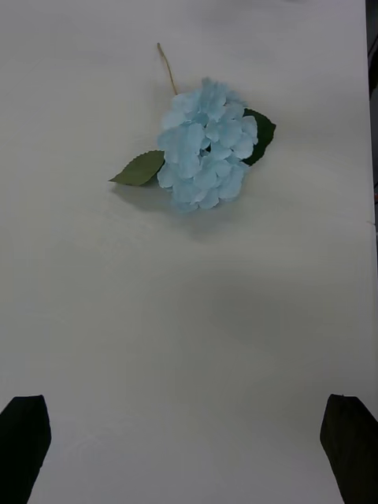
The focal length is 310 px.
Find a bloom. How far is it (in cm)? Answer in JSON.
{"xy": [205, 144], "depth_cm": 34.6}
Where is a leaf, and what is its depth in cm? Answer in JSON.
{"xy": [142, 168], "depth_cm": 41.8}
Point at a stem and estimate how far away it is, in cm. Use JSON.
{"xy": [161, 53], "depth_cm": 50.4}
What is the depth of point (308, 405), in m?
0.36
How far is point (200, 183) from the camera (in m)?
0.36
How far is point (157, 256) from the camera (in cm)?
39.3
